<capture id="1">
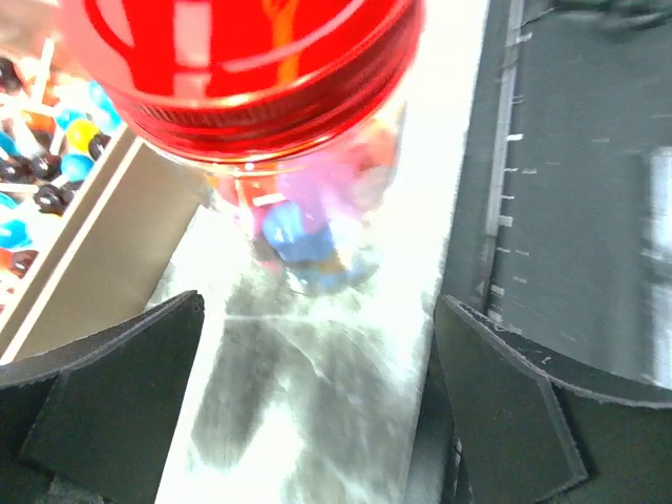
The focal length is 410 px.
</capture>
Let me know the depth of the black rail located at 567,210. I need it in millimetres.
approximately 172 mm
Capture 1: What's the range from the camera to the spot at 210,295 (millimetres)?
approximately 173 mm
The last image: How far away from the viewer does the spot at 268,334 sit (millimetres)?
approximately 167 mm
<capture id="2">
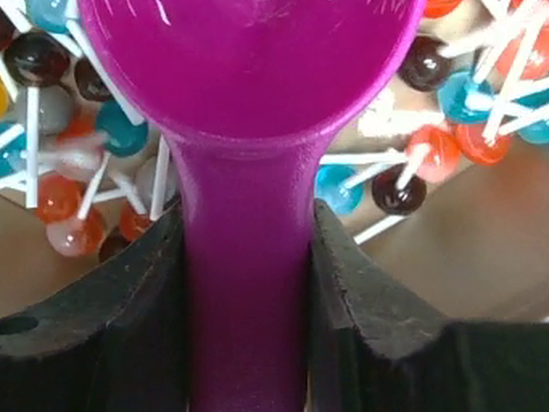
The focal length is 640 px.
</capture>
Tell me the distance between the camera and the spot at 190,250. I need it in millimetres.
approximately 113 mm
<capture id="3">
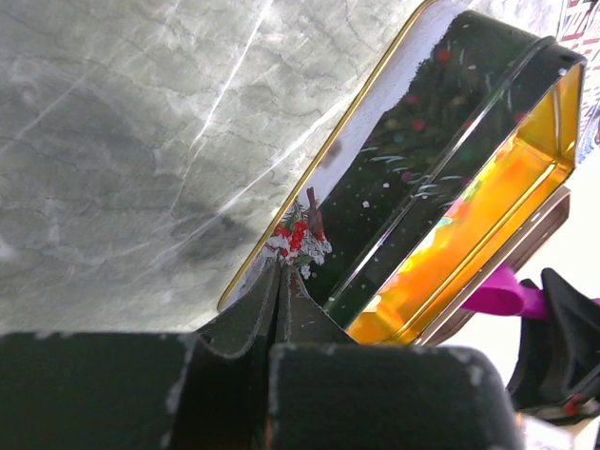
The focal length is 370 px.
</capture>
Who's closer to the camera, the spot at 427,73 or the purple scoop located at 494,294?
the spot at 427,73
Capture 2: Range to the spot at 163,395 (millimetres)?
approximately 97 mm
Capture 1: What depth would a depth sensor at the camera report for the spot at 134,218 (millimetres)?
approximately 148 mm
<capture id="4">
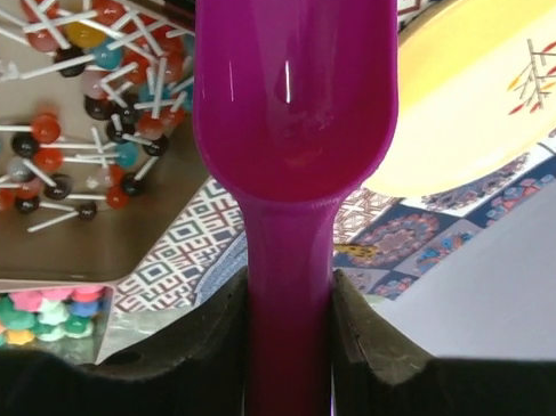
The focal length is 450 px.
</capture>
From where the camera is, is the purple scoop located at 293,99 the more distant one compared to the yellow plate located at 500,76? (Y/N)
N
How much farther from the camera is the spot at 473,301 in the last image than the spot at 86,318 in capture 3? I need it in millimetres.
423 mm
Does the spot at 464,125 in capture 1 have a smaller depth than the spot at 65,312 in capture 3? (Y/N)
N
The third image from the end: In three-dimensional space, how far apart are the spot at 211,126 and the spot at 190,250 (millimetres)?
approximately 24 mm
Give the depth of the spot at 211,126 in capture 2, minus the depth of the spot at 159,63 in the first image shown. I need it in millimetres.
39 mm
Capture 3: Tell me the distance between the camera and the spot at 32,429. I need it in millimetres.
approximately 29 mm
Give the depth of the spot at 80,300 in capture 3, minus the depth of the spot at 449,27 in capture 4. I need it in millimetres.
-139 mm
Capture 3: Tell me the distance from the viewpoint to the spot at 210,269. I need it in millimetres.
approximately 158 mm
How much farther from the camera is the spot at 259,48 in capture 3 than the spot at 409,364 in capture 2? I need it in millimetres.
63 mm
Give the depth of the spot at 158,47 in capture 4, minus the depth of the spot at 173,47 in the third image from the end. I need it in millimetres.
105 mm
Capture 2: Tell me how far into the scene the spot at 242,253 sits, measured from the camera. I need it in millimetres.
approximately 110 mm
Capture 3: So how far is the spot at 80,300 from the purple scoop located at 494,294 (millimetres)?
approximately 317 mm
